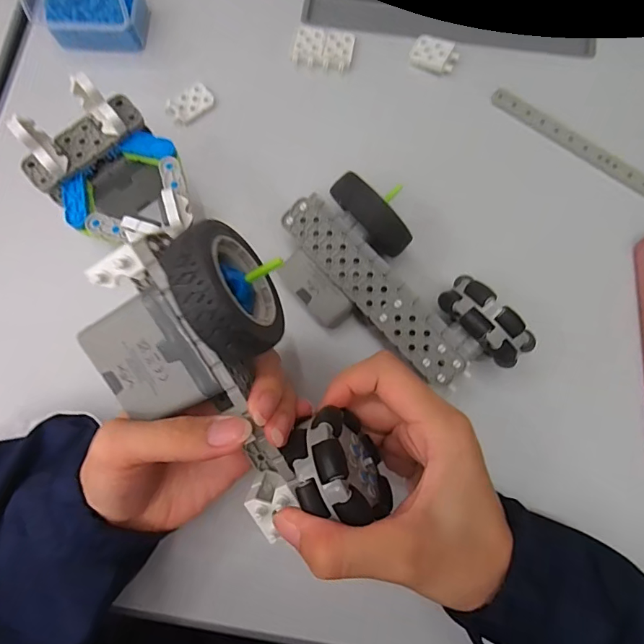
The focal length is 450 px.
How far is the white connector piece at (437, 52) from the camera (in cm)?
36.0
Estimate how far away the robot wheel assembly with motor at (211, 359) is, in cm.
19.0
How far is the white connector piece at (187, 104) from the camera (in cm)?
35.3
